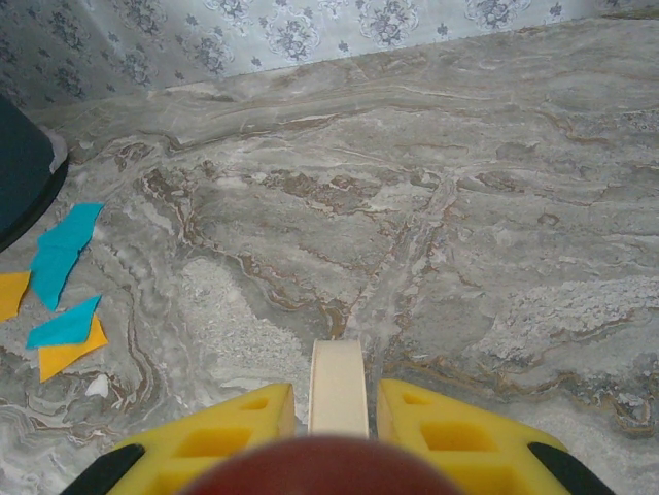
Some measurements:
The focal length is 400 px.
Q1. what is distance of the spot at pixel (39, 77) to the camera
Use a full sentence.
A1. Seen from the camera, the spot at pixel (39, 77) lies at a depth of 58.0 cm.

Q2. How far does the spot at pixel (335, 281) lie from the point of view of this shot? Use a full sentence.
A2. The distance between the lens and the spot at pixel (335, 281) is 32.1 cm.

Q3. Along the viewing direction, how far away is the spot at pixel (564, 196)? Use a full sentence.
A3. The spot at pixel (564, 196) has a depth from the camera of 31.2 cm.

Q4. How far from the camera would you say the spot at pixel (536, 307) is? Use a full sentence.
A4. Measured from the camera, the spot at pixel (536, 307) is 26.9 cm away.

Q5. Is the spot at pixel (435, 246) less than 10 cm from the camera? Yes or no?
A5. no

Q6. Pick the farther one: the spot at pixel (372, 72) or the spot at pixel (139, 405). Use a full sentence.
A6. Comparing how far the spot at pixel (372, 72) and the spot at pixel (139, 405) are from the camera, the farther is the spot at pixel (372, 72).

Q7. Can you measure the spot at pixel (139, 405) to the spot at pixel (39, 77)? Use a full sentence.
A7. As the crow flies, the spot at pixel (139, 405) to the spot at pixel (39, 77) is 53.9 cm.

Q8. Roughly how far is the spot at pixel (435, 246) from the spot at pixel (372, 72) in the actual scene? Use a full sentence.
A8. The straight-line distance between the spot at pixel (435, 246) and the spot at pixel (372, 72) is 25.5 cm.

